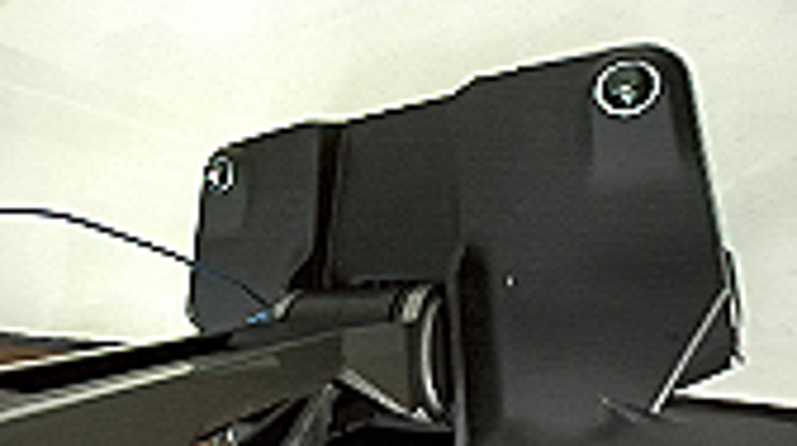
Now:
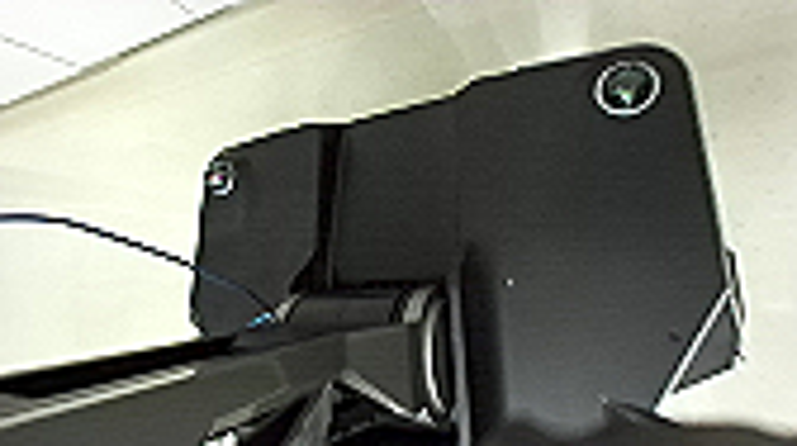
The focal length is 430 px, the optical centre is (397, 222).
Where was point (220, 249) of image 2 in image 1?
[218, 245]
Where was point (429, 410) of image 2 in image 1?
[426, 410]
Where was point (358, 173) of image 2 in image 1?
[357, 171]
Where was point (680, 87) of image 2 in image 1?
[680, 87]
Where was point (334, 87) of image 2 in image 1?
[333, 84]
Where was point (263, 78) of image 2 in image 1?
[261, 74]
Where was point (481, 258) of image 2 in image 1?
[480, 258]
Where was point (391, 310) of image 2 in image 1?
[390, 310]
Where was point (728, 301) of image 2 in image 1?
[727, 298]
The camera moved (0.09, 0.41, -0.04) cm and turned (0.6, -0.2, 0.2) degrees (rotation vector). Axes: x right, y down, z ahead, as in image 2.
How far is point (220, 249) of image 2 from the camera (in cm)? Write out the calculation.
Same point in image 1: (218, 245)
Lens distortion: small
With the camera's turn undone = (218, 245) rotated by (-0.6, 0.2, -0.2) degrees = (220, 250)
Shift in y = 250 - 249 = 1 px, too small to triangulate
Depth by eye ≈ 62.5 cm
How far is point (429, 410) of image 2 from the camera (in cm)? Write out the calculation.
Same point in image 1: (426, 410)
Lens distortion: small
With the camera's turn undone = (426, 410) rotated by (-0.6, 0.2, -0.2) degrees = (428, 415)
Shift in y = 415 - 410 = 5 px, too small to triangulate
Depth by eye ≈ 37.3 cm
